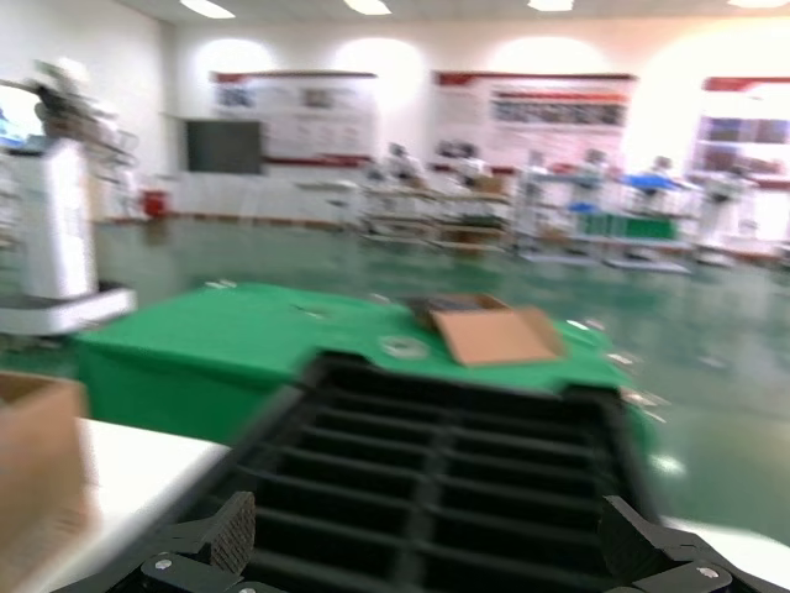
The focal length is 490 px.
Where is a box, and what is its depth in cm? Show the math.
Position in the image: (42, 470)
Edges: (44, 377), (44, 563)
Span in pixels = 563 - 377 = 186 px
Actual span ≈ 16.6 cm
Depth = focal length * actual span / span in pixels = 490 * 16.6 / 186 = 43.7 cm
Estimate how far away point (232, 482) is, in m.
0.377
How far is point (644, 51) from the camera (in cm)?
594.2
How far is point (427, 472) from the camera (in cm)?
41.6
